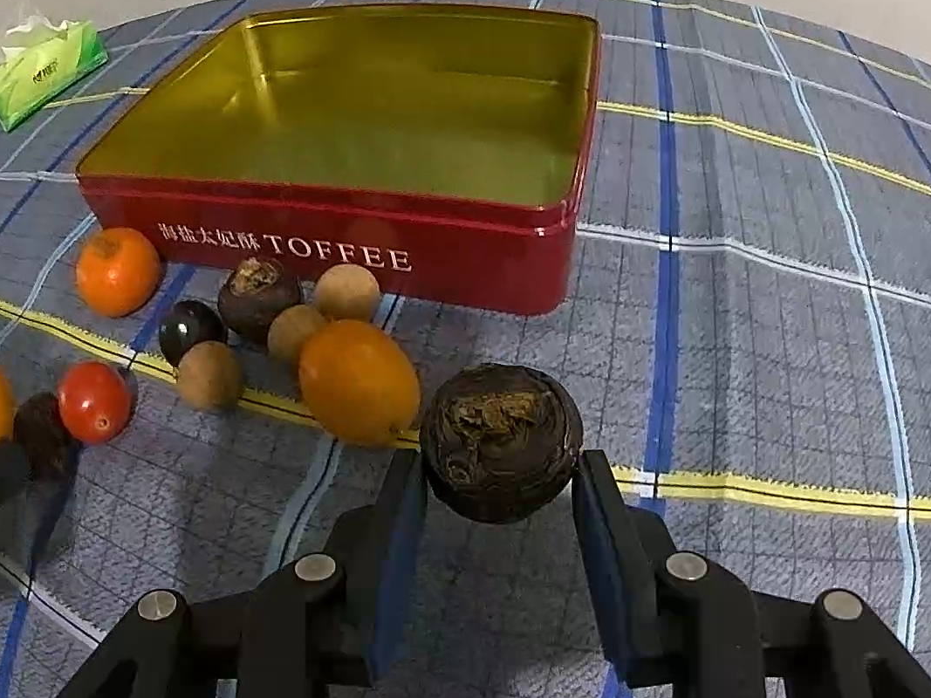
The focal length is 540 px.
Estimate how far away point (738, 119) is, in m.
0.290
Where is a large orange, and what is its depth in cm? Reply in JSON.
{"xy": [358, 380], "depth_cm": 15.1}
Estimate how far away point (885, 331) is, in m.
0.195
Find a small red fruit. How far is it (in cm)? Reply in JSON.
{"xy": [96, 400], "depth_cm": 15.4}
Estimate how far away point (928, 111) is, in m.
0.338
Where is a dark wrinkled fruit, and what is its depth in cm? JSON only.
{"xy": [503, 431], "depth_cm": 11.1}
